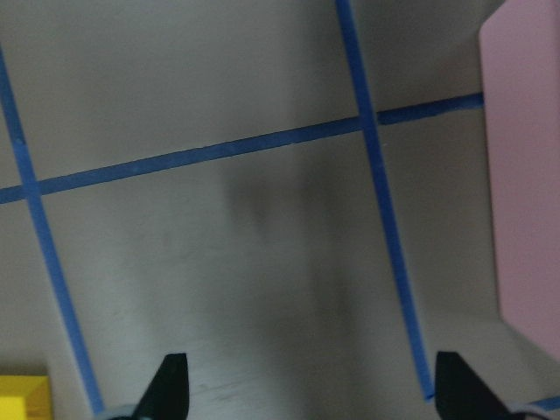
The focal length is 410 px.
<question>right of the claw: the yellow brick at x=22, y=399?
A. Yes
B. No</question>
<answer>B.</answer>
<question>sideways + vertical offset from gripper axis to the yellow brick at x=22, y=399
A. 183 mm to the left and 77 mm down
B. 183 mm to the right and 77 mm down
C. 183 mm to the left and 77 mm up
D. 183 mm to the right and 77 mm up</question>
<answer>A.</answer>
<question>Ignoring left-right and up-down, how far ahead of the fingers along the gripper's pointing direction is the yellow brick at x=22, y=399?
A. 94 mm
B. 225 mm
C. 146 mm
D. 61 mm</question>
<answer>A.</answer>
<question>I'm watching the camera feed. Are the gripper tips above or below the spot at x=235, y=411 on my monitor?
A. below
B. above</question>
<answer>B.</answer>
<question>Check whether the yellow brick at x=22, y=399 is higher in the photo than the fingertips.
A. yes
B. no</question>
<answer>B.</answer>
